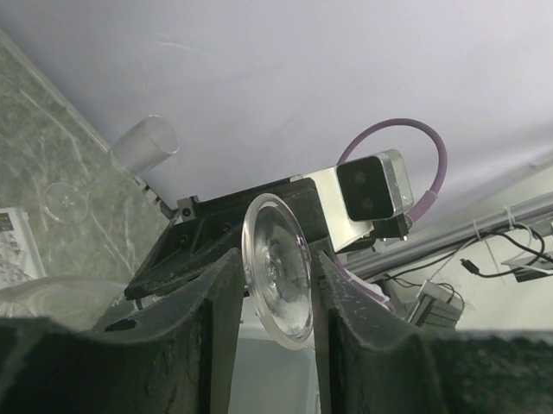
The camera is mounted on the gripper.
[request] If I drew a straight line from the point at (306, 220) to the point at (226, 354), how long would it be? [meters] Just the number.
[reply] 0.133
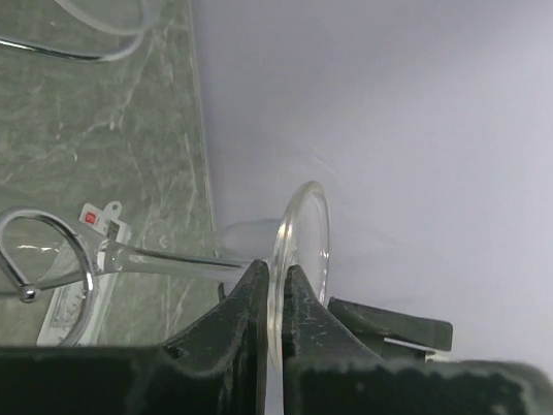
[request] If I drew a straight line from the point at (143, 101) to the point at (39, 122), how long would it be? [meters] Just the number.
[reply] 0.175
